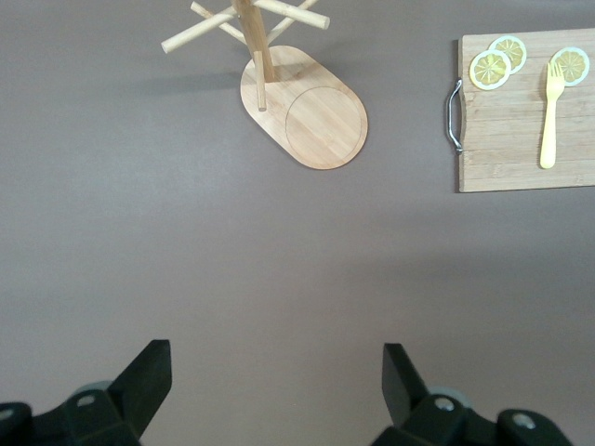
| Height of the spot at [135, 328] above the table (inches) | 0.0 |
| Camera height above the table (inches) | 23.1 |
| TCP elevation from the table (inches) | 16.9 |
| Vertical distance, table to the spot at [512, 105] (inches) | 0.7 |
